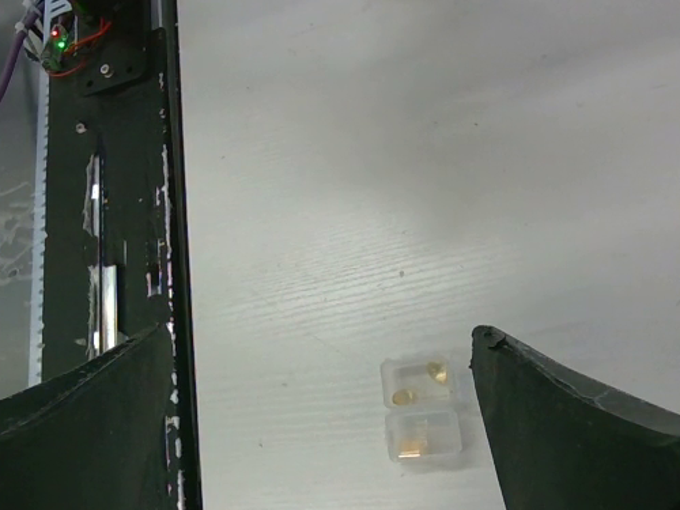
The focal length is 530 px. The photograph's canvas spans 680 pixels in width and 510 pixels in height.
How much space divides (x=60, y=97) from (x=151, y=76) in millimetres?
93

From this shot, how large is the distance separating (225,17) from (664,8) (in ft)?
1.042

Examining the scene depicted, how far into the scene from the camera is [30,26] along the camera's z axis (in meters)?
0.502

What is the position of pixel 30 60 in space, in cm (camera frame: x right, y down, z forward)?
(-28.9, -18.1, 49.1)

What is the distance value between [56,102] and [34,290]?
6.69 inches

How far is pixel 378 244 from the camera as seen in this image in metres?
0.348

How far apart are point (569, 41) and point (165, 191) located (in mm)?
302

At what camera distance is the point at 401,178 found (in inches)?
14.04

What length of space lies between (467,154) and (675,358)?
168mm

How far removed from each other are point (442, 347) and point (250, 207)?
16.7 centimetres

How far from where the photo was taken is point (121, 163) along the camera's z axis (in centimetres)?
42.2

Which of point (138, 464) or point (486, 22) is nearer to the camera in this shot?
point (138, 464)

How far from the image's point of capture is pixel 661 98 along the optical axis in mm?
325

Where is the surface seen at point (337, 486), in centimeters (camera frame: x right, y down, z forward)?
(-0.1, 13.8, 31.1)

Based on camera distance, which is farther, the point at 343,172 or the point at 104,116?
the point at 104,116

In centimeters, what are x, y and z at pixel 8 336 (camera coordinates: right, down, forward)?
(-25.8, 6.4, 40.3)

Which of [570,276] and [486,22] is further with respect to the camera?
[486,22]

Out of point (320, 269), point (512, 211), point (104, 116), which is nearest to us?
point (512, 211)

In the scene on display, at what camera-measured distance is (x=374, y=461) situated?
0.309 m

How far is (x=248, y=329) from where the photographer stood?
14.02 inches

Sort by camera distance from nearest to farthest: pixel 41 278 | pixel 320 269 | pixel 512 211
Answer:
pixel 512 211
pixel 320 269
pixel 41 278

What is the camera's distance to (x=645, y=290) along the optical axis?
29.7 cm

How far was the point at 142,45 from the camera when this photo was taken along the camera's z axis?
44.3 centimetres
